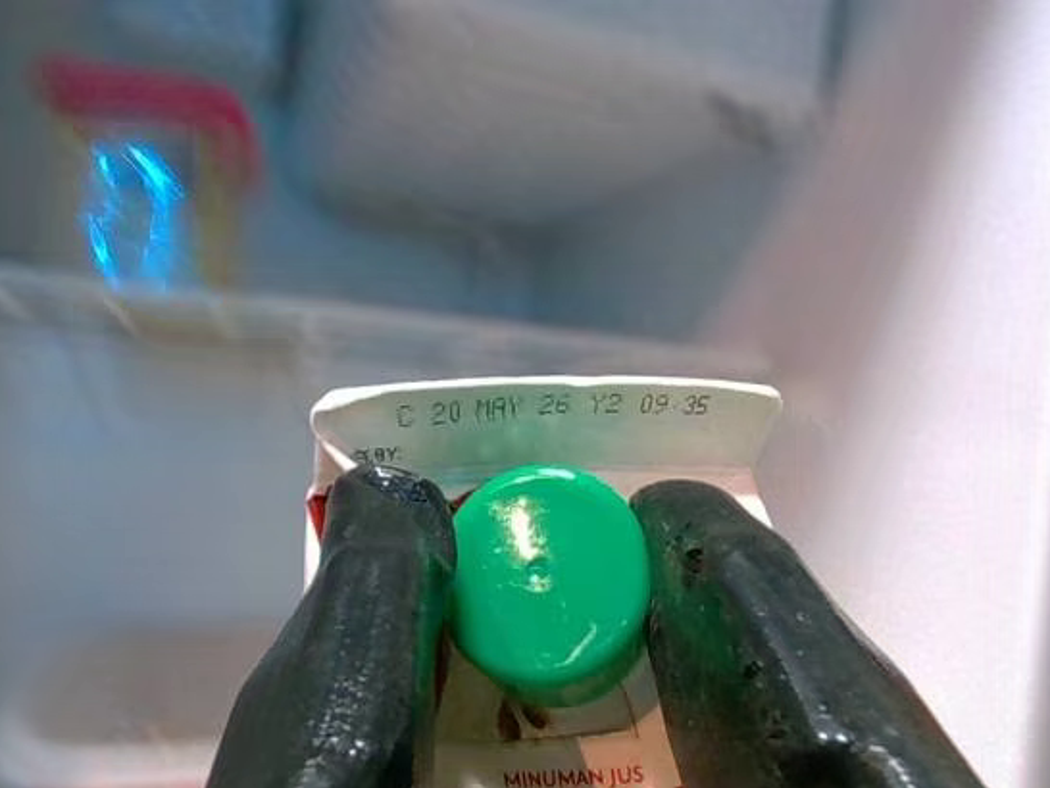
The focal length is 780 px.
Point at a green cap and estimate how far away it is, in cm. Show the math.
Location: (552, 562)
Edge pixels: (548, 704), (552, 467)
Apparent span = sqrt((552 - 548)^2 + (704 - 467)^2) = 237 px
Physical span ≈ 2.7 cm
Distance = focal length * physical span / apparent span = 780 * 2.7 / 237 = 8.9 cm
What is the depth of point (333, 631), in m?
0.064
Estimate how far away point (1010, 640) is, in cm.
21.7
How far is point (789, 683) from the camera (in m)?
0.061
